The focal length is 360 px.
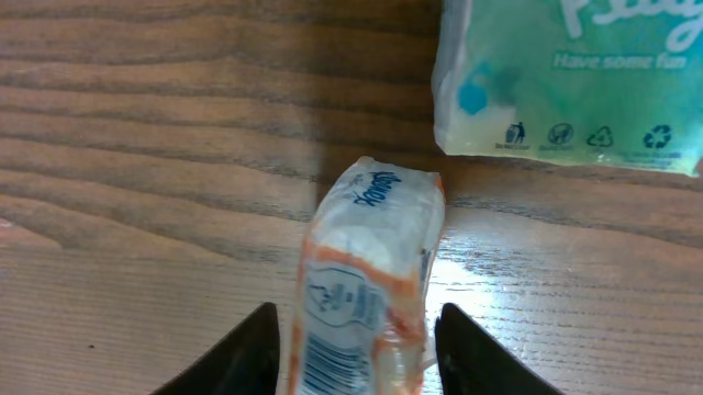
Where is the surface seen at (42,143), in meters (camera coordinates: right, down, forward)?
(-0.116, -0.020, 0.131)

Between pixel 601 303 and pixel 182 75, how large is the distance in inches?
5.84

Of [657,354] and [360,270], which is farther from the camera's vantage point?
[657,354]

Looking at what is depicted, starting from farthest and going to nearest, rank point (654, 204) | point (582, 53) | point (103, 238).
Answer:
1. point (103, 238)
2. point (654, 204)
3. point (582, 53)

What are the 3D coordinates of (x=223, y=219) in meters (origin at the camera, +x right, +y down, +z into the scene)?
(-0.047, 0.008, 0.128)

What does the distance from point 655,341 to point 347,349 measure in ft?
0.34

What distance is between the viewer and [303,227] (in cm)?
12.2

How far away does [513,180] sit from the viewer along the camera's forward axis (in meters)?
0.10

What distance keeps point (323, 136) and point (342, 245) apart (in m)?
0.04

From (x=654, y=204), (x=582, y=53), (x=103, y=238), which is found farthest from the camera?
(x=103, y=238)

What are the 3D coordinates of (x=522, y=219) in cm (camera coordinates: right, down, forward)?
(5.0, 0.6, 10.6)

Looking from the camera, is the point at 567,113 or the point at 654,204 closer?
the point at 567,113

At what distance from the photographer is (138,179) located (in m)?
0.13

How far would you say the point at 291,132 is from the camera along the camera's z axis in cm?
10.9

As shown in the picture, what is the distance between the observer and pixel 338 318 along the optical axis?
0.08 meters

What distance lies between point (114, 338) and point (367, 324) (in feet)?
0.49

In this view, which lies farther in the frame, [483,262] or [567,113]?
[483,262]

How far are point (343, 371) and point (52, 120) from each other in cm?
13.2

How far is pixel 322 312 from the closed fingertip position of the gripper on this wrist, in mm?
16

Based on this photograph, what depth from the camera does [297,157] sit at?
0.368 ft

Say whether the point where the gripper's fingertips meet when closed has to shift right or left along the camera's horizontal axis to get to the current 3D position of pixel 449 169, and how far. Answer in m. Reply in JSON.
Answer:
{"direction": "right", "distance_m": 0.029}

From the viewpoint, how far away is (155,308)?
0.500 ft

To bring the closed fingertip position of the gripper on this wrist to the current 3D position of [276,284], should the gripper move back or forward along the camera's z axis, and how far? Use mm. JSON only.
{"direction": "forward", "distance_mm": 39}

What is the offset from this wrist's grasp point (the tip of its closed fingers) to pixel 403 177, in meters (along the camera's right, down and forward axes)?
(0.015, -0.040, 0.004)

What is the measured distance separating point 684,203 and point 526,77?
69 millimetres

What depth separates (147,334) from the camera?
16.0 cm

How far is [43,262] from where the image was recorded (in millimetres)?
156
